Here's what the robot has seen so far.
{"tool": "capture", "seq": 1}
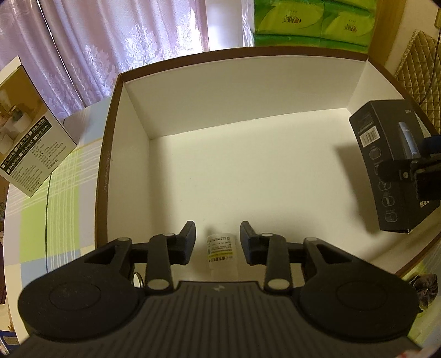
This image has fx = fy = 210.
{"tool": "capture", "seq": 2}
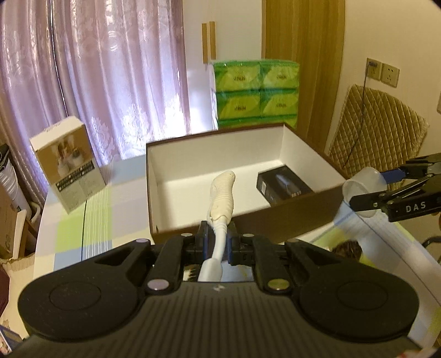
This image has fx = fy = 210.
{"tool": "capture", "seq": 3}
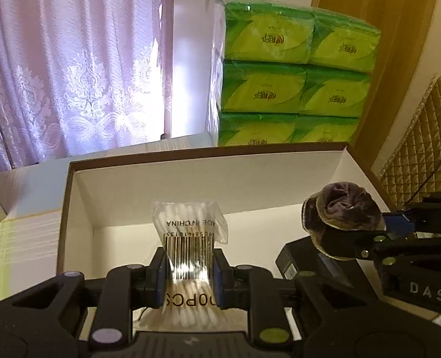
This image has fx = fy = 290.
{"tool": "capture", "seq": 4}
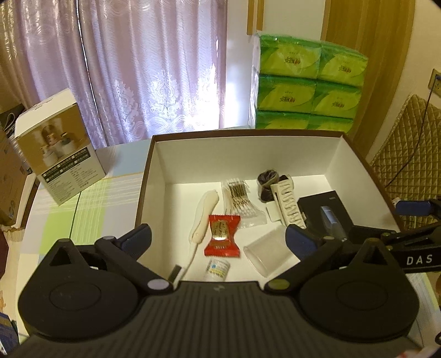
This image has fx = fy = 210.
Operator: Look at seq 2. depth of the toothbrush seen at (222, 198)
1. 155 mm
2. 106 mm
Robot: 1
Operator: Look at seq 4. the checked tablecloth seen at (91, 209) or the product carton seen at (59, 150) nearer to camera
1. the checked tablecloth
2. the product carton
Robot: 2
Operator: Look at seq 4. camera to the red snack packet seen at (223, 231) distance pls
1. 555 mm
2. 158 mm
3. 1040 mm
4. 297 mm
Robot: 4
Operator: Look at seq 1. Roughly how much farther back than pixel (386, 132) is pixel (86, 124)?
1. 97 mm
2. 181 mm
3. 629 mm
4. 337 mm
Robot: 2
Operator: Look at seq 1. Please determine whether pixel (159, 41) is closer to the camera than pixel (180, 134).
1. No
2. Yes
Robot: 1
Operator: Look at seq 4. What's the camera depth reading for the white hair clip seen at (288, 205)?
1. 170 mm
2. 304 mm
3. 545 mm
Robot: 2
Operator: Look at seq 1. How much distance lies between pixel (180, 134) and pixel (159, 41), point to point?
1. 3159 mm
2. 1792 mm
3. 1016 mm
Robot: 3
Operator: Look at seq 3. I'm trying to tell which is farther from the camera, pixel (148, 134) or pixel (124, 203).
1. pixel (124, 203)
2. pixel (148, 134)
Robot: 2
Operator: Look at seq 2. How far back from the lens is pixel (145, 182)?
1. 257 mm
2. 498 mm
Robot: 2
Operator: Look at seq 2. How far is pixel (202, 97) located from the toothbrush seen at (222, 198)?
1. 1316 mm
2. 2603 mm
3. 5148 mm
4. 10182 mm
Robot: 1
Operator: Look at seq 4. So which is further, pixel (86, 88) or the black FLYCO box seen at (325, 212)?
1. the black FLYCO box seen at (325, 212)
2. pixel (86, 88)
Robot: 2
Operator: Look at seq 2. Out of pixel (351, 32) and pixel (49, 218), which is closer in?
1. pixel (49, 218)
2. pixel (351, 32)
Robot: 1
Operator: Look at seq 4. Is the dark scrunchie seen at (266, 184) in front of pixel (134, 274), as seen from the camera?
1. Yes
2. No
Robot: 2
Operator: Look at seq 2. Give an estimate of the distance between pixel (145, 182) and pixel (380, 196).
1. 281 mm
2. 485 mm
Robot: 2
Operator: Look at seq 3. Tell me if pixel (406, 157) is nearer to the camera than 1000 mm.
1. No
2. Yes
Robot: 2
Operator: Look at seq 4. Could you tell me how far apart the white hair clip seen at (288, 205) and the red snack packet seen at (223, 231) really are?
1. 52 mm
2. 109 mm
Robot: 2
